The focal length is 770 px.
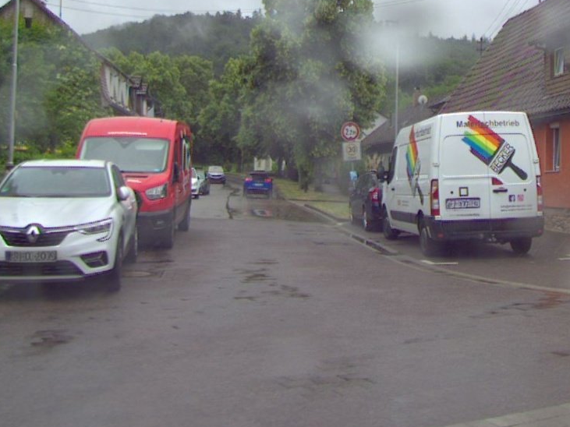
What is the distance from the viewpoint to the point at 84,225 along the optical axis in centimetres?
893

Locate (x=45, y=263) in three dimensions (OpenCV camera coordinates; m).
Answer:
(-2.64, 0.52, 8.71)

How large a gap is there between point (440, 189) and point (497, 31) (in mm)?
19961

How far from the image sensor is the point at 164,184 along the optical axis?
14.1 m

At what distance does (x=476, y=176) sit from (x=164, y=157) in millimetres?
5764

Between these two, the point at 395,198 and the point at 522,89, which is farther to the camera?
the point at 522,89

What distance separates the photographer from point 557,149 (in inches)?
735

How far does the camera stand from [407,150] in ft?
49.1

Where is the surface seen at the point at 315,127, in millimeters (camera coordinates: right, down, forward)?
(1822, -4862, 44695)

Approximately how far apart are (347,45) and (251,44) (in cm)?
633

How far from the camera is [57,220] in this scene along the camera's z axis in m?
8.80

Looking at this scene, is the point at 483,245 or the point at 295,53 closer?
the point at 483,245

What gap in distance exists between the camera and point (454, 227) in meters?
13.2

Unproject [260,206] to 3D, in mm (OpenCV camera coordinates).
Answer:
(-1368, -432, 45565)

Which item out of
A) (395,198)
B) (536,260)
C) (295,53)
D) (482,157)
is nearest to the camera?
(536,260)

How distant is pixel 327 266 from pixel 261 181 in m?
34.1

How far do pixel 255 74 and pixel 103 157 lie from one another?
36.9 meters

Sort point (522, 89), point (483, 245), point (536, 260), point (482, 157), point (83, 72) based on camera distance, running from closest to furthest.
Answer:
point (536, 260), point (482, 157), point (483, 245), point (522, 89), point (83, 72)

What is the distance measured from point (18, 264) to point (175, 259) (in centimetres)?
354

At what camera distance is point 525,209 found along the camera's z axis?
43.8ft

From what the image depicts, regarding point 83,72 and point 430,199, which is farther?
point 83,72

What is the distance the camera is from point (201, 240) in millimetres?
14777

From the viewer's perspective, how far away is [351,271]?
11.0 m
